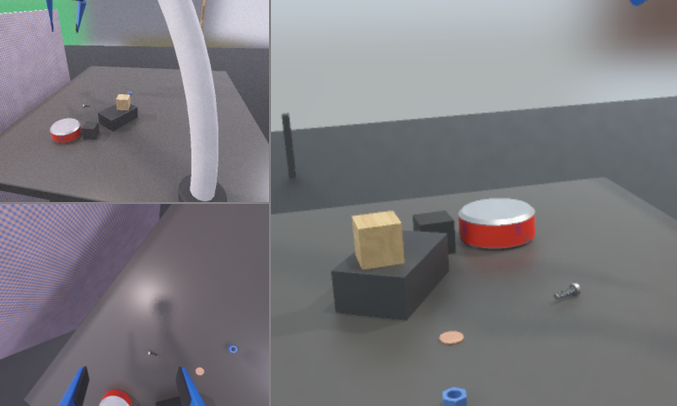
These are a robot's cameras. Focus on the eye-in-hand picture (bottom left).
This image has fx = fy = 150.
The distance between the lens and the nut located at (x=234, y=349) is 36.5 centimeters.
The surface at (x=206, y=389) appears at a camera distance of 38.0 centimeters.
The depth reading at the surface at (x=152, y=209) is 73.7 centimeters.
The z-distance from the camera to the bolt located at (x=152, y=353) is 38.6 centimeters.
